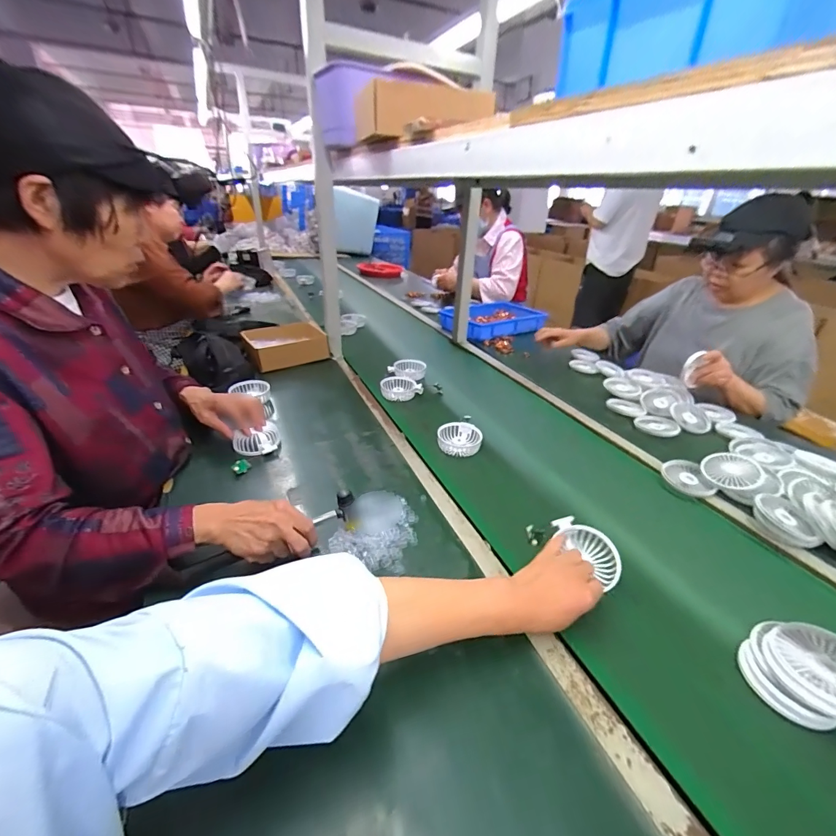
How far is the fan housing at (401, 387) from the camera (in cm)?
100.5
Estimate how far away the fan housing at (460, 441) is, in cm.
80.7
